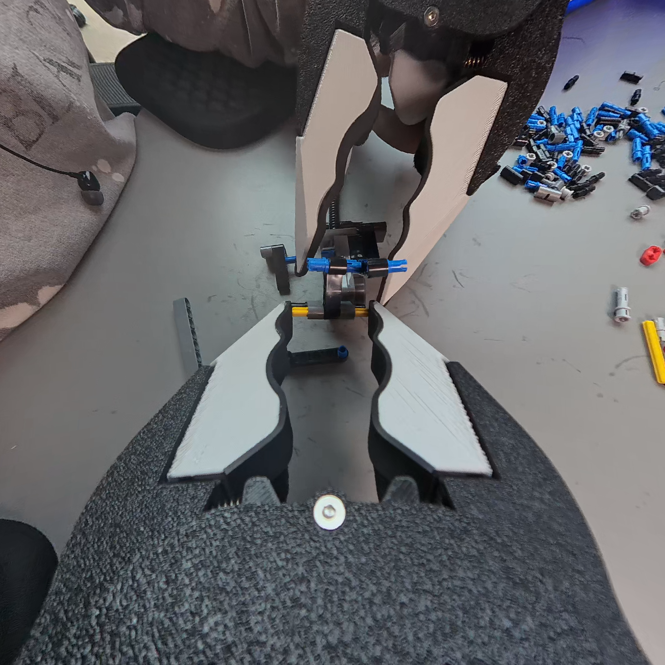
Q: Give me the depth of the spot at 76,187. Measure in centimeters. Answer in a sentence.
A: The range from the camera to the spot at 76,187 is 19.9 cm.
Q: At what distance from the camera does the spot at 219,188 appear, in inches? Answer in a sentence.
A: Along the camera's viewing axis, the spot at 219,188 is 9.0 in out.
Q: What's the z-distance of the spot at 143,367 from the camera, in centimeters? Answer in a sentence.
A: The distance between the lens and the spot at 143,367 is 17.7 cm.
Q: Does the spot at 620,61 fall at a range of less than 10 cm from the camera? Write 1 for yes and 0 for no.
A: 0
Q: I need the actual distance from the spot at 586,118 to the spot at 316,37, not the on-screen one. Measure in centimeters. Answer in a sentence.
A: The spot at 586,118 and the spot at 316,37 sit about 26.8 cm from each other.
